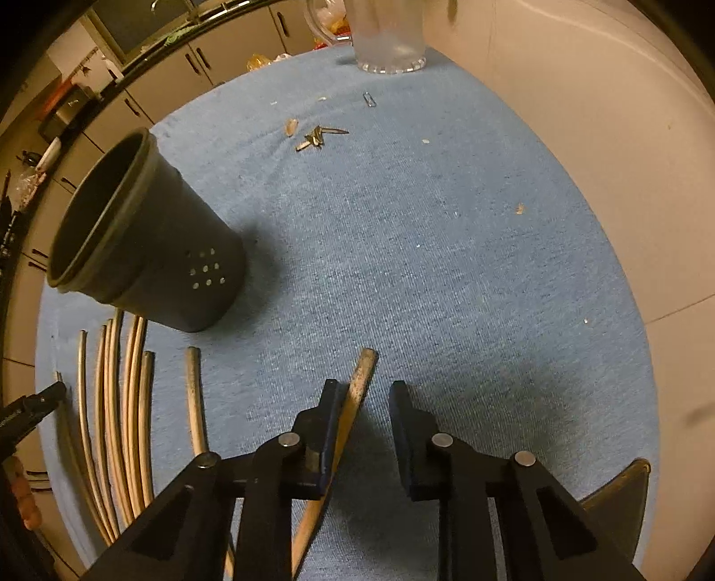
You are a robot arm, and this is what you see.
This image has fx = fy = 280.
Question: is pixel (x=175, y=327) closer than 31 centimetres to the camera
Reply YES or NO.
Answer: YES

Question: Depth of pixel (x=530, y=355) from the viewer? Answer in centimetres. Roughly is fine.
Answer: I'd say 13 centimetres.

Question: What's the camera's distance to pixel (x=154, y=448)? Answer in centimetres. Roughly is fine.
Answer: 14 centimetres, roughly.

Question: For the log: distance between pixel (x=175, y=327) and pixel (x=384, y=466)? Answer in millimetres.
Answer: Estimated: 148 millimetres.

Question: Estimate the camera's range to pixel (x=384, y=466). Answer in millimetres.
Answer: It's roughly 125 millimetres from the lens.

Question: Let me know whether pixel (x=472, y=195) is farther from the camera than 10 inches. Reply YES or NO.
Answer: NO

